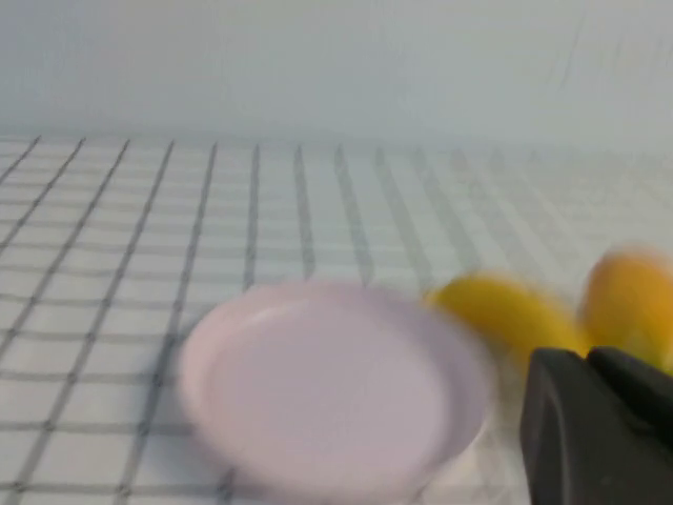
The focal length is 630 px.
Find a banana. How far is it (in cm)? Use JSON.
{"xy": [501, 309], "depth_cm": 43.7}
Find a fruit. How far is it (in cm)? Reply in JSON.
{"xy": [631, 301], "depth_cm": 40.7}
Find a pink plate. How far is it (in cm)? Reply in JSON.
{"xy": [327, 390], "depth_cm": 38.6}
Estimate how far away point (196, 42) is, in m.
0.677
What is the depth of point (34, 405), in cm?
35.0
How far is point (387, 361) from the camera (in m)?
0.419
